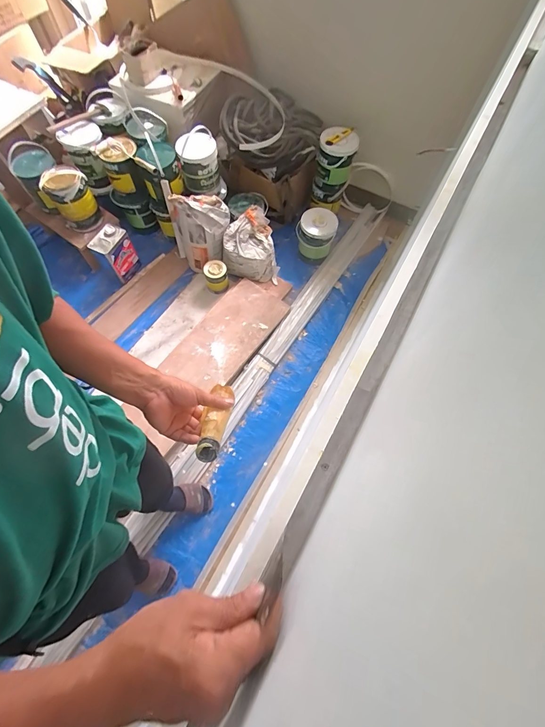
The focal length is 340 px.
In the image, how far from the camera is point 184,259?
1.735 metres

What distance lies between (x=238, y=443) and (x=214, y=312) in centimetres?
61.4

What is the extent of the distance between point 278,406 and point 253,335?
0.332 meters

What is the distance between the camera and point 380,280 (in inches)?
68.18

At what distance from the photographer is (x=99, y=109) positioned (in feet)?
5.006

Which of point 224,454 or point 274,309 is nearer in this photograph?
point 224,454

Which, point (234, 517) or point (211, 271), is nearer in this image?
point (234, 517)

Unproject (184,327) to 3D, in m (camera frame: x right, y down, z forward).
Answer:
(-0.392, -0.159, 1.501)

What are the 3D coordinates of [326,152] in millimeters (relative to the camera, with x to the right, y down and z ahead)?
(231, -915, 1464)

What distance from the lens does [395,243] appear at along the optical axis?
1770mm

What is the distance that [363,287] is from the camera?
1712 millimetres

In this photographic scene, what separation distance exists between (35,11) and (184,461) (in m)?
2.354

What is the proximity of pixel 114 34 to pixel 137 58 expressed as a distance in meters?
0.457

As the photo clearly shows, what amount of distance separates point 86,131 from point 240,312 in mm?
1096

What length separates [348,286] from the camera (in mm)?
1707

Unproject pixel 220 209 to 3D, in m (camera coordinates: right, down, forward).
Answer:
(-0.232, -0.691, 1.513)

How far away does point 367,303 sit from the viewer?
65.86 inches

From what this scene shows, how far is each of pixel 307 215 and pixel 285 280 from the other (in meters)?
0.336

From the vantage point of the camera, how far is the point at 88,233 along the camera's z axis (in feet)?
5.248

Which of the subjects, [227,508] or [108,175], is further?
[108,175]

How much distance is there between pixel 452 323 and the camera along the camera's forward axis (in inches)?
22.44
